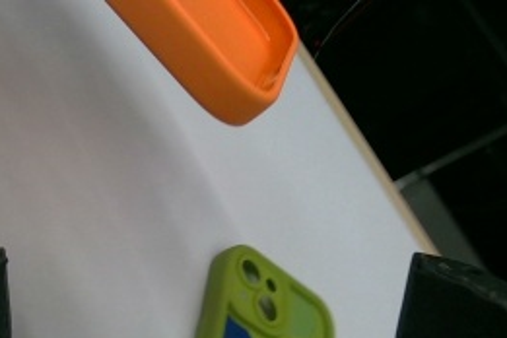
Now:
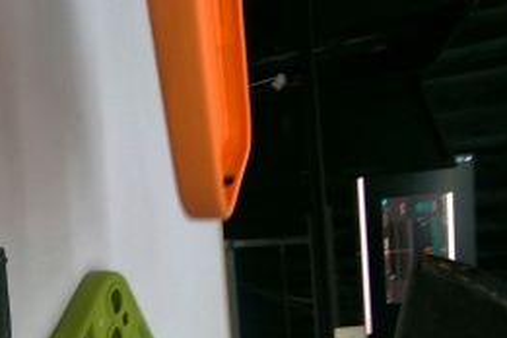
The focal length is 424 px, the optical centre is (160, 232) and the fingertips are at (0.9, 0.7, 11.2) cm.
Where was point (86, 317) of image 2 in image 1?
[222, 296]
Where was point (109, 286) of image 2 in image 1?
[237, 259]
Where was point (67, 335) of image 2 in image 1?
[209, 318]
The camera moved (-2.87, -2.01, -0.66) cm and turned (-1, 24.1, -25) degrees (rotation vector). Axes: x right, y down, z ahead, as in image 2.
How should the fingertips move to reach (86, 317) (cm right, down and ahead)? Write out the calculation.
Match in image 1: (222, 296)
Lens distortion: small
Without the rotation = (222, 296) rotated by (1, -24.1, 25) degrees = (13, 272)
Shift in x = 13 - 86 = -73 px
Pixels from centre = 13 - 160 = -147 px
Depth = (focal length * move right - pixels from centre * move ahead) / shift = (424 * (-2.87) - (-147) * (-0.66)) / (-73) = (-1216.88 - 97.02) / (-73) = -1313.9 / (-73) = 18.0 cm
Right of the camera = (x - centre x) * depth / focal length = (86 - 160) * 18.0 / 424 = -3.1 cm
Down from the camera = (y - centre y) * depth / focal length = (317 - 232) * 18.0 / 424 = 3.6 cm
From the fingertips = (right, down, depth) - fingertips = (-3.1, 3.6, 18.0) - (0.9, 0.7, 11.2) = (-4.0, 2.9, 6.8) cm
Between the fingers? no
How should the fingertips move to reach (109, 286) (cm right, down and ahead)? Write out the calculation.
Match in image 1: (237, 259)
Lens distortion: small
Without the rotation = (237, 259) rotated by (1, -24.1, 25) degrees = (44, 243)
Shift in x = 44 - 109 = -65 px
Pixels from centre = 44 - 160 = -116 px
Depth = (focal length * move right - pixels from centre * move ahead) / shift = (424 * (-2.87) - (-116) * (-0.66)) / (-65) = (-1216.88 - 76.56) / (-65) = -1293.44 / (-65) = 19.9 cm
Right of the camera = (x - centre x) * depth / focal length = (109 - 160) * 19.9 / 424 = -2.4 cm
Down from the camera = (y - centre y) * depth / focal length = (286 - 232) * 19.9 / 424 = 2.5 cm
From the fingertips = (right, down, depth) - fingertips = (-2.4, 2.5, 19.9) - (0.9, 0.7, 11.2) = (-3.3, 1.8, 8.7) cm
Between the fingers? no
